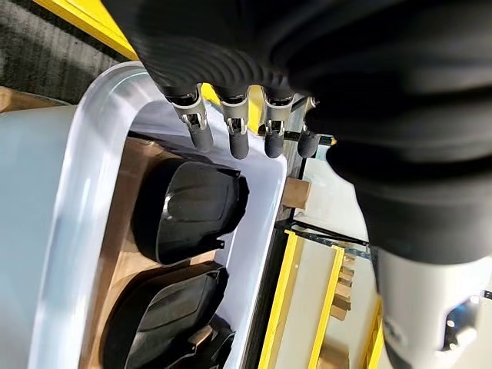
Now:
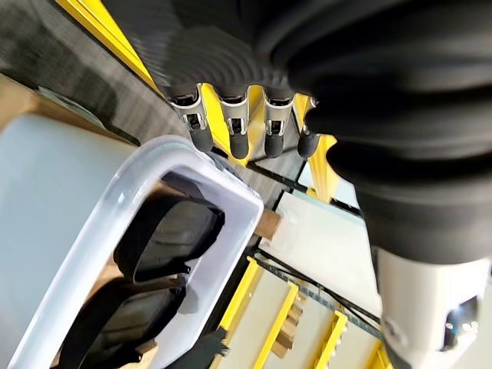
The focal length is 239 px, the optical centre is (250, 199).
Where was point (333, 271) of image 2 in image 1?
hidden
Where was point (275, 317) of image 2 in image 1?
[327, 282]
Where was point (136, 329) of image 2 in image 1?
[186, 318]
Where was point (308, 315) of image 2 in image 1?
[361, 274]
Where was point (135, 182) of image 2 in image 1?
[106, 126]
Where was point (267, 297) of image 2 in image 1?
[313, 266]
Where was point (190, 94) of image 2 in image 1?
on the gripper
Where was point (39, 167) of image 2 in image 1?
[21, 161]
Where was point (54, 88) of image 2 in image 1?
[37, 92]
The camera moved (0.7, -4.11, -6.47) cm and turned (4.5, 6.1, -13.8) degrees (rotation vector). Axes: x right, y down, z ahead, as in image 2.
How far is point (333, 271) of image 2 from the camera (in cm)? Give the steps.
Same point in image 1: hidden, so can't triangulate
Estimated depth ≈ 165.4 cm
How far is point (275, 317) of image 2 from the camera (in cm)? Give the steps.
Same point in image 1: (327, 282)
Lens distortion: small
Corrected for the turn = (327, 282) rotated by (-4.5, -6.1, 13.8) degrees = (278, 315)
Parallax in x = 278 − 275 = 3 px, too small to triangulate
Estimated depth ≈ 154.7 cm
